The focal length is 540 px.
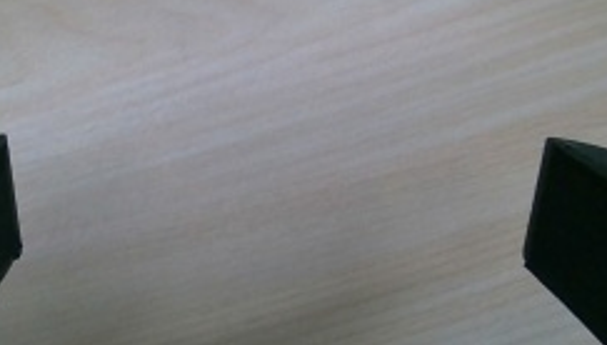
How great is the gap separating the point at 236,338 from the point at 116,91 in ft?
0.224

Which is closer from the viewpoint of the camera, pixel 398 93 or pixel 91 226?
pixel 91 226

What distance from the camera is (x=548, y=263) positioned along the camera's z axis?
9.7cm

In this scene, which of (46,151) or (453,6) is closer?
(46,151)

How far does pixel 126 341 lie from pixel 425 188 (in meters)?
0.081

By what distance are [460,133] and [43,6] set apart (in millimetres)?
119

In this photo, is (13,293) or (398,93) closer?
(13,293)

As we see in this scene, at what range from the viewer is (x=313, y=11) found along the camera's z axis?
155mm

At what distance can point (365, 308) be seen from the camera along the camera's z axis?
13.1cm

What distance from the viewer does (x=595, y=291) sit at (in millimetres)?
88

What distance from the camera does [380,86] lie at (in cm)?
15.1

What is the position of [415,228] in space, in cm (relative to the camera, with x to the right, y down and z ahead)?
(2.7, 1.3, 14.0)

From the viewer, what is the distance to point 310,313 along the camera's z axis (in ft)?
0.419

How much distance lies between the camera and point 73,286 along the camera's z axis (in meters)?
0.118

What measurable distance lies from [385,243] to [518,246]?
0.033 meters

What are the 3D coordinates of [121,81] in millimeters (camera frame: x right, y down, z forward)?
(-48, -24, 137)

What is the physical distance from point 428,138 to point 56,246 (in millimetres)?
97

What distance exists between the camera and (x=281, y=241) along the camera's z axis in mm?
132

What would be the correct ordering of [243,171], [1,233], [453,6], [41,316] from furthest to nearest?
1. [453,6]
2. [243,171]
3. [41,316]
4. [1,233]

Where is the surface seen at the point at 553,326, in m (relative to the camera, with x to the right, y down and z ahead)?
(0.057, 0.035, 0.138)

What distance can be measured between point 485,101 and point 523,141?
0.046ft

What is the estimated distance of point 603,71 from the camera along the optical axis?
16.7 centimetres

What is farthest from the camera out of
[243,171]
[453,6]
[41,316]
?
[453,6]
